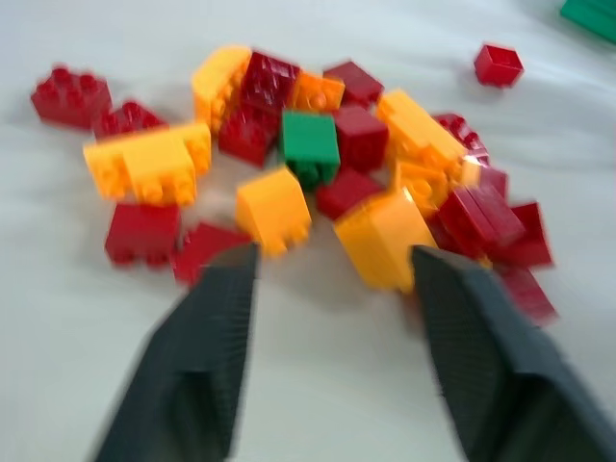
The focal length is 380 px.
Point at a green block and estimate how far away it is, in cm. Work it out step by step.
Location: (309, 143)
Edge pixels: (309, 114), (309, 190)
Size in pixels = 190 - 114 = 76 px
True size ~ 4.3 cm
Distance from the camera = focal length * true size / size in pixels = 380 * 4.3 / 76 = 21.5 cm
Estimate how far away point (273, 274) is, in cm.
19.7
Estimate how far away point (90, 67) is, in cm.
24.7
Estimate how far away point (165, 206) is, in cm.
18.8
